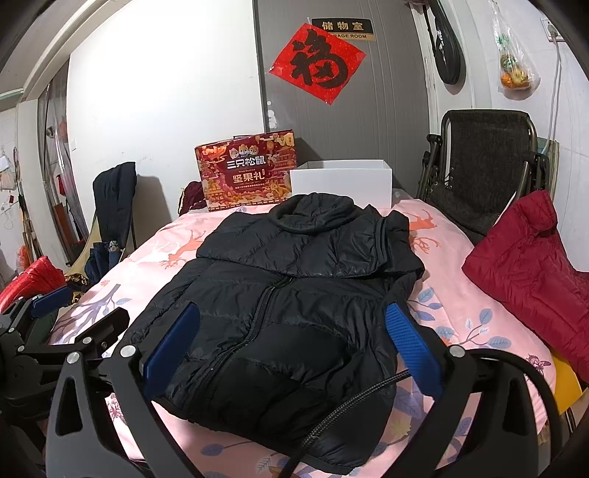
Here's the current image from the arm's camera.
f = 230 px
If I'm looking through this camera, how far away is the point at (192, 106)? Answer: About 35 in.
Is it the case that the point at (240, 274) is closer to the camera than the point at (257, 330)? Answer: No.
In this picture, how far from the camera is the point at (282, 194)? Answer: About 34 in.
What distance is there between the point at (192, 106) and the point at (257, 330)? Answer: About 42 in.
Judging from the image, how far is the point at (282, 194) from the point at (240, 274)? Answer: About 21 in.
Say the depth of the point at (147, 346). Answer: About 3 in.
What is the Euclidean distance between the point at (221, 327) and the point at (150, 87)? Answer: About 51 in.
